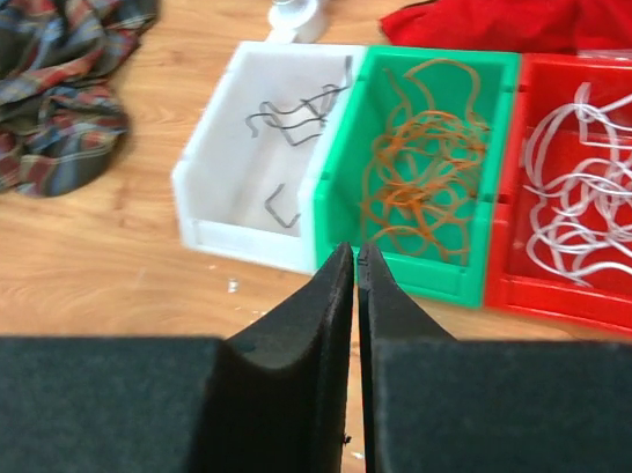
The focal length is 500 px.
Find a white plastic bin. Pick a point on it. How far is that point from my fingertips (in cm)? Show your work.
Where the fingertips would meet: at (358, 258), depth ≈ 14.9 cm
White plastic bin: at (237, 161), depth ≈ 44.3 cm
Ahead = object depth - fingertip depth = 44.3 - 14.9 = 29.4 cm
Right of the fingertips ≈ -11.9 cm
Down from the fingertips ≈ -4.7 cm
Distance = sqrt(ahead^2 + right^2 + down^2) = sqrt(29.4^2 + (-11.9)^2 + (-4.7)^2) = 32.1 cm
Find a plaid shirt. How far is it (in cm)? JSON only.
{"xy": [9, 119], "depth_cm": 50.1}
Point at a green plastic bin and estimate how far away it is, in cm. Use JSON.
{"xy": [449, 281], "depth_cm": 33.2}
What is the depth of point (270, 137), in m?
0.475
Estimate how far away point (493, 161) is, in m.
0.326
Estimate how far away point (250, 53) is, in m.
0.432
